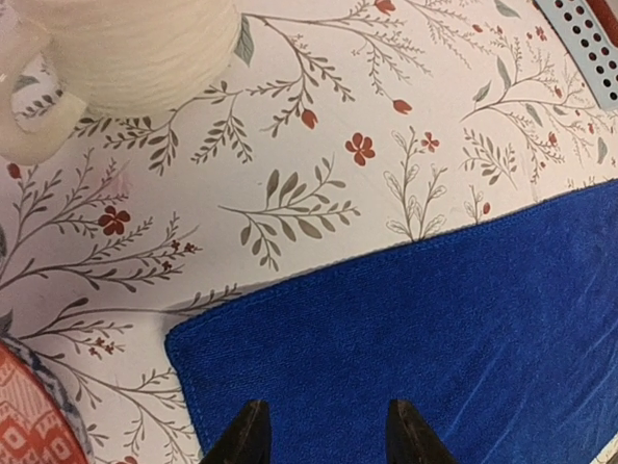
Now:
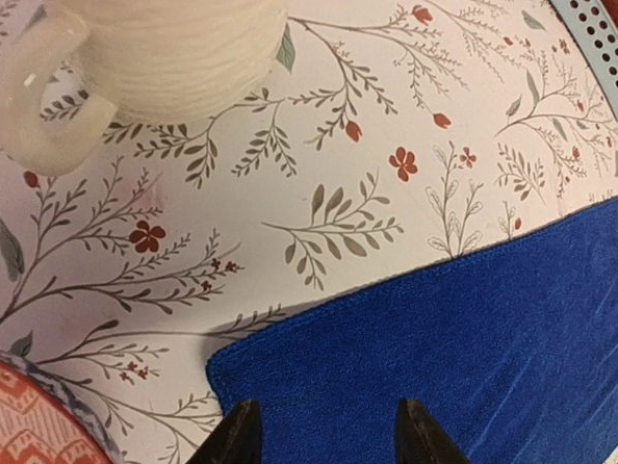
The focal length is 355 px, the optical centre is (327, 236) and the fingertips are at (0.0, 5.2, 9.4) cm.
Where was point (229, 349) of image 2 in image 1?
[186, 325]
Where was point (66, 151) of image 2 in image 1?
[39, 144]
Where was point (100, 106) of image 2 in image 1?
[71, 103]
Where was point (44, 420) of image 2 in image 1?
[20, 392]
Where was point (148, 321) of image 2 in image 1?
[114, 299]
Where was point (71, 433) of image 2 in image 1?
[43, 404]
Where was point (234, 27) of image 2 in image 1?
[177, 24]
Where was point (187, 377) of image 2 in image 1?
[149, 352]
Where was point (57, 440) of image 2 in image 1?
[32, 412]
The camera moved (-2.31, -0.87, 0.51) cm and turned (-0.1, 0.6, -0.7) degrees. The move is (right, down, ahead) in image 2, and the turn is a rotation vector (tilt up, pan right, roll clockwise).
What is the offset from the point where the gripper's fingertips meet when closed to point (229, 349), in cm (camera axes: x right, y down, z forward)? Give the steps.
In image 1: (186, 325)
Lens distortion: too large to triangulate
Depth ≈ 14.0 cm
Right of the camera ≈ -4.1 cm
Down from the camera ≈ 4.8 cm
From the fingertips = (right, down, depth) − fingertips = (-4.1, 4.8, 14.0) − (0.0, 5.2, 9.4) = (-4.1, -0.4, 4.6) cm
Between the fingers? no
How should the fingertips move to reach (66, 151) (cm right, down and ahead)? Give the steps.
In image 1: (39, 144)
Lens distortion: too large to triangulate
Depth ≈ 9.9 cm
Right of the camera ≈ -9.2 cm
Down from the camera ≈ -3.0 cm
From the fingertips = (right, down, depth) − fingertips = (-9.2, -3.0, 9.9) − (0.0, 5.2, 9.4) = (-9.2, -8.2, 0.5) cm
Between the fingers? no
